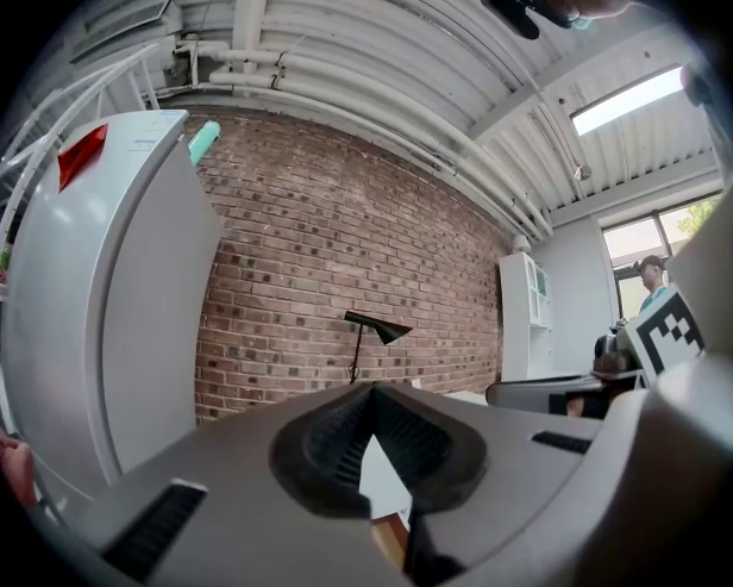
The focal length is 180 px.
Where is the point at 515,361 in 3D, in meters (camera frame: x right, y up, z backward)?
(1.253, -0.568, -1.187)

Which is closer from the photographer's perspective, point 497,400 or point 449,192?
point 497,400

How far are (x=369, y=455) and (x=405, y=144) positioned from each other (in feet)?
5.618

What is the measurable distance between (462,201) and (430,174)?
1.376ft

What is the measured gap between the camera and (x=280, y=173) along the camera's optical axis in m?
0.825

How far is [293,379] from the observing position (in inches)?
28.30

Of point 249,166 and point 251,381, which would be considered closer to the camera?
point 251,381

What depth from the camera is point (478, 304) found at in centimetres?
133.5

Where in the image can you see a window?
(682, 222)

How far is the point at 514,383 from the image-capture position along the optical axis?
0.381ft

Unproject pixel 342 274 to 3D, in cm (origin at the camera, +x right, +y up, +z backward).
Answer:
(-12.2, 9.6, -89.2)

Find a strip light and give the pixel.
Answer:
(631, 101)

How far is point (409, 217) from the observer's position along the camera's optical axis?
115.1cm

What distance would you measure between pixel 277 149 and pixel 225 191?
0.404 meters

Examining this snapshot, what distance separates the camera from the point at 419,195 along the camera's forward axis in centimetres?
123.6

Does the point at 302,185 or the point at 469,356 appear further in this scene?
the point at 469,356

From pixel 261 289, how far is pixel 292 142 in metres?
0.930

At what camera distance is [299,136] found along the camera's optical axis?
0.899m

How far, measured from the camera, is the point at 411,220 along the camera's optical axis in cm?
114.8
